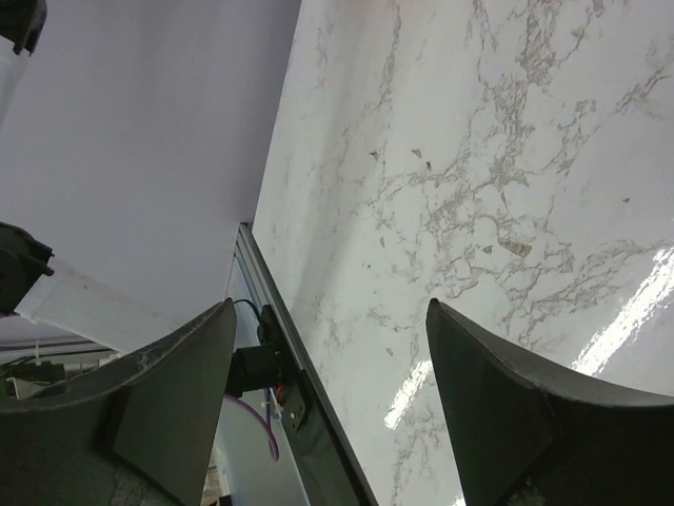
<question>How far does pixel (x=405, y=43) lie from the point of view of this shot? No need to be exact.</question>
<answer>I'd estimate 37 centimeters.</answer>
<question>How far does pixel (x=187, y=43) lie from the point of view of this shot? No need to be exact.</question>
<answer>I'd estimate 58 centimeters.</answer>
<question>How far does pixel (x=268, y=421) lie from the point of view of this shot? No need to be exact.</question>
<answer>I'd estimate 65 centimeters.</answer>
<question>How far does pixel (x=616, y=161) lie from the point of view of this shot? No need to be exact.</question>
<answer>I'd estimate 21 centimeters.</answer>
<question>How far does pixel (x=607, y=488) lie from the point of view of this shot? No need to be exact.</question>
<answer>I'd estimate 6 centimeters.</answer>
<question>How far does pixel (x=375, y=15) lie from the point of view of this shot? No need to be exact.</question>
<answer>I'd estimate 41 centimeters.</answer>
